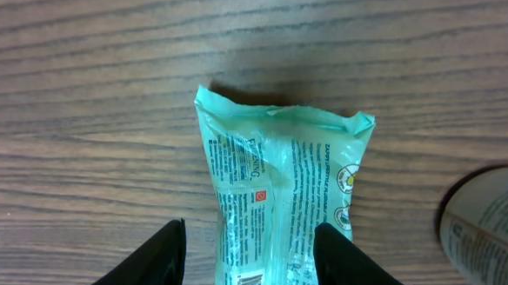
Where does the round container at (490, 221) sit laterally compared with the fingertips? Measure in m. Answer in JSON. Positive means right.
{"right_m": 0.105}

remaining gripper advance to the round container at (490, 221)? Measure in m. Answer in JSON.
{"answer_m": 0.025}

